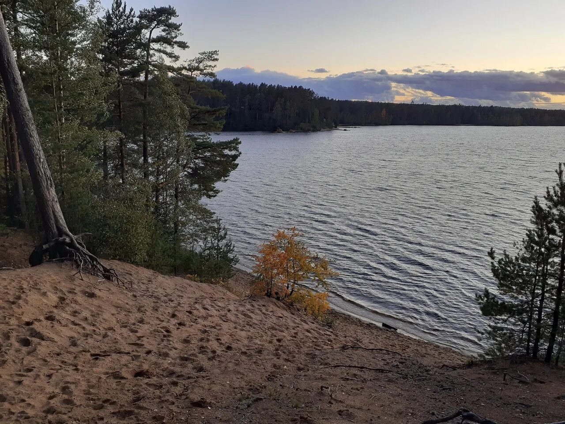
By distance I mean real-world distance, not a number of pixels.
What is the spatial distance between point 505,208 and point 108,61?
35880 mm

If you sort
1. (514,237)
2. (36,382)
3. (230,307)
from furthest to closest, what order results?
1. (514,237)
2. (230,307)
3. (36,382)

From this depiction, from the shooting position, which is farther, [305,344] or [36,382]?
[305,344]

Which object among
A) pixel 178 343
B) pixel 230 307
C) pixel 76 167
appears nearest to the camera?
pixel 178 343

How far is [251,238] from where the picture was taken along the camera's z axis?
32812 millimetres

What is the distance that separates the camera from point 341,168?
220 feet

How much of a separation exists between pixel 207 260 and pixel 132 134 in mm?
10160

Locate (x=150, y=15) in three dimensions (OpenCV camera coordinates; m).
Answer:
(-7.42, -11.05, 24.02)

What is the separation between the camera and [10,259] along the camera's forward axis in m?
17.3

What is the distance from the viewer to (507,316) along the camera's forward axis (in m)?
13.4

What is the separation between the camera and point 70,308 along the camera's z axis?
9.77 metres

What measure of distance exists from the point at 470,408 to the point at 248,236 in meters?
26.0

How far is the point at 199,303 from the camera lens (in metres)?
13.6

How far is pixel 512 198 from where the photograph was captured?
44.4 meters

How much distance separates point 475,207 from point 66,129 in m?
36.3

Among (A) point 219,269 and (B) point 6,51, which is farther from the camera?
(A) point 219,269

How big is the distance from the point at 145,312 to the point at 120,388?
4158mm

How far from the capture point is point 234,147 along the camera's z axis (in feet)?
92.8

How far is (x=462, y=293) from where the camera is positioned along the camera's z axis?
2397cm

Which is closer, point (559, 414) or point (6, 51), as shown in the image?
point (559, 414)

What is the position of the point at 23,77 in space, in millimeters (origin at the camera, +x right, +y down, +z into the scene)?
(-10867, -5642, 17906)

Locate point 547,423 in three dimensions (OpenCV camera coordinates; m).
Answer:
(4.46, 3.56, 7.18)

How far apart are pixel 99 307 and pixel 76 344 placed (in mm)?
1980
